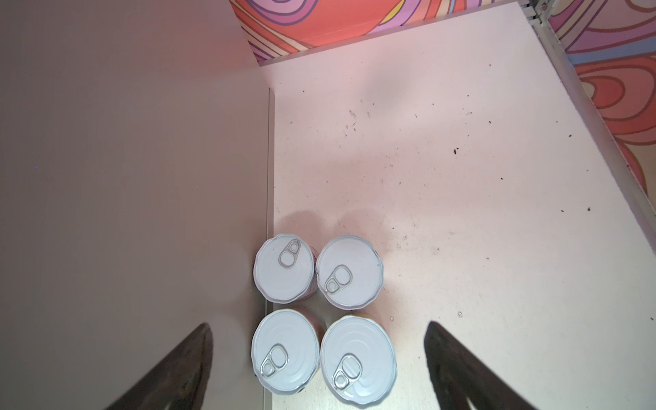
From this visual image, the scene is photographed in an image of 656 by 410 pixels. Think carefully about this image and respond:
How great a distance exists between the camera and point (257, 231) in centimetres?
30.7

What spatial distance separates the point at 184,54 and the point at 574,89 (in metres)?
0.539

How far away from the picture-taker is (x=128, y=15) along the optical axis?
0.150 m

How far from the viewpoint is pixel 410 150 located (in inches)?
13.80

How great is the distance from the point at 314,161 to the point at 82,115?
0.946 feet

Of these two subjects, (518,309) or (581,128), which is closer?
(518,309)

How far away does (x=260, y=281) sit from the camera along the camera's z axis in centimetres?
27.1

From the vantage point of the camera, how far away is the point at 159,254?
154 millimetres

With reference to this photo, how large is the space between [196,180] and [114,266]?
9.1cm

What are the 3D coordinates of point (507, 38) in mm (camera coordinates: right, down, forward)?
(319, -256, 378)

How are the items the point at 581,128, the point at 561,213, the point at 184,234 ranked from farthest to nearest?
the point at 581,128, the point at 561,213, the point at 184,234

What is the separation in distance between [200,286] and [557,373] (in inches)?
14.32

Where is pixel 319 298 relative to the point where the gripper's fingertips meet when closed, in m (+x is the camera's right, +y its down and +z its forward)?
(0.008, 0.067, 0.213)

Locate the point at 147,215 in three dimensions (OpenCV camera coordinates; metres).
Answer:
(-0.107, 0.007, 0.148)

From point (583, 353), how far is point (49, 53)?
1.548 feet

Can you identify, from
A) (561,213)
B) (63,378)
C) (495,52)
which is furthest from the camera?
(495,52)

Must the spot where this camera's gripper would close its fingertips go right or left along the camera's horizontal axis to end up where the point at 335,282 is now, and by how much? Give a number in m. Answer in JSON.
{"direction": "right", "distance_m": 0.024}

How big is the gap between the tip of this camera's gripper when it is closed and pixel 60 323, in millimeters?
109

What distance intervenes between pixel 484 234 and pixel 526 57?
285mm

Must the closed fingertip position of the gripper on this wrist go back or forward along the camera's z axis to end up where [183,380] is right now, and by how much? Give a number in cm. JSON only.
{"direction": "back", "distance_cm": 2.1}

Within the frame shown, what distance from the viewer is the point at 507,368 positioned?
0.810 feet

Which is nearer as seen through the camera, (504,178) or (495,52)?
(504,178)

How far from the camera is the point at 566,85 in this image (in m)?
0.341

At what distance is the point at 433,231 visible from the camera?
1.005 feet

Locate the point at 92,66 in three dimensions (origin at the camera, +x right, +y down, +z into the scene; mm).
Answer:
(-119, -70, 123)

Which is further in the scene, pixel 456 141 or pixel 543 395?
pixel 456 141

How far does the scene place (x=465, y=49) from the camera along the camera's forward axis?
388mm
